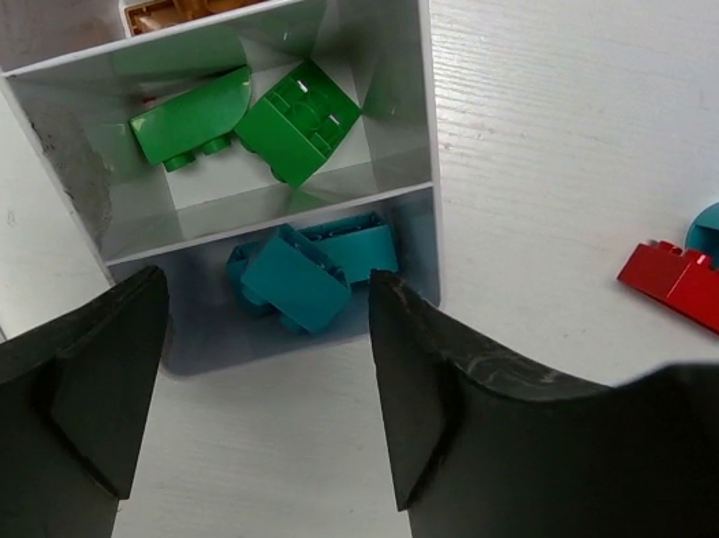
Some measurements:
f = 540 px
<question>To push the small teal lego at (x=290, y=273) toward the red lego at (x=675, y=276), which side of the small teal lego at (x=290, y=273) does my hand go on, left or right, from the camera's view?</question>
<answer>left</answer>
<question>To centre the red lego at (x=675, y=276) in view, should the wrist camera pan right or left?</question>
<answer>right</answer>
